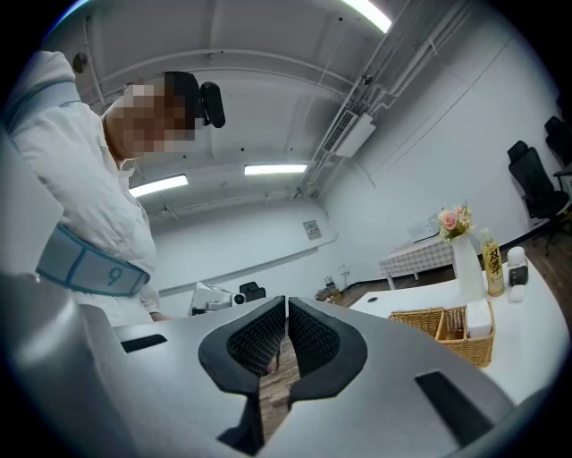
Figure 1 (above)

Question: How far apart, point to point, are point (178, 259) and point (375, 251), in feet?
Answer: Close to 14.2 ft.

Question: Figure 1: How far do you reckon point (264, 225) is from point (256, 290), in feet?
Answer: Best guess: 5.5 ft.

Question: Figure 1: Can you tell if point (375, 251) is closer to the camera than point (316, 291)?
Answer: Yes.

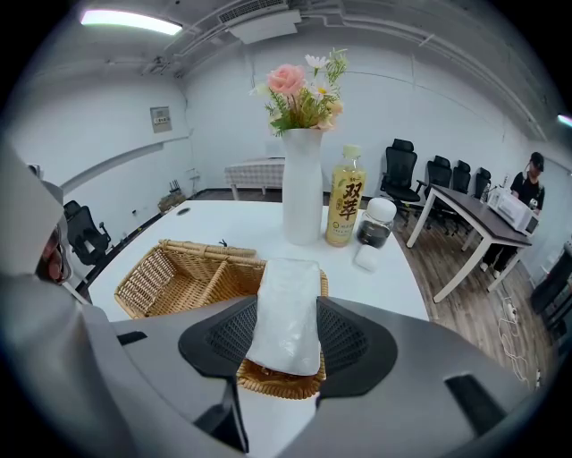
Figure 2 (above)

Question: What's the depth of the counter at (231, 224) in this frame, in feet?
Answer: That's 1.3 ft.

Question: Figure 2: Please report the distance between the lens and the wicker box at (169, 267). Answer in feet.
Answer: It's 0.7 ft away.

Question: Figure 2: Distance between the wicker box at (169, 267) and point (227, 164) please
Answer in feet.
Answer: Approximately 9.6 ft.

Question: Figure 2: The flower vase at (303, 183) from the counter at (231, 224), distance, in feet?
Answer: About 0.9 ft, straight-line.

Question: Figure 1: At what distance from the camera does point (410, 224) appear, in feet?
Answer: 6.3 ft from the camera.

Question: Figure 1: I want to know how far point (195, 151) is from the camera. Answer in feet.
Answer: Its depth is about 6.0 ft.

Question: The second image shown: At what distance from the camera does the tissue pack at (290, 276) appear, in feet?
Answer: The tissue pack at (290, 276) sits about 0.4 ft away.

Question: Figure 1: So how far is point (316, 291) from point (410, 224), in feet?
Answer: Best guess: 8.2 ft.

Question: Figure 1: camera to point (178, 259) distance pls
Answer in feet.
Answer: About 7.9 ft.

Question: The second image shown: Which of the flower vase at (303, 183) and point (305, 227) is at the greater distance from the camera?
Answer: It's point (305, 227).

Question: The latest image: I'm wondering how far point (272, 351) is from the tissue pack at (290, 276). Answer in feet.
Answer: Straight line: 0.2 ft.

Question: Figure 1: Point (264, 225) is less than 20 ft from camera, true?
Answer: Yes.

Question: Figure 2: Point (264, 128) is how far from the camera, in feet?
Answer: Its depth is about 6.5 ft.

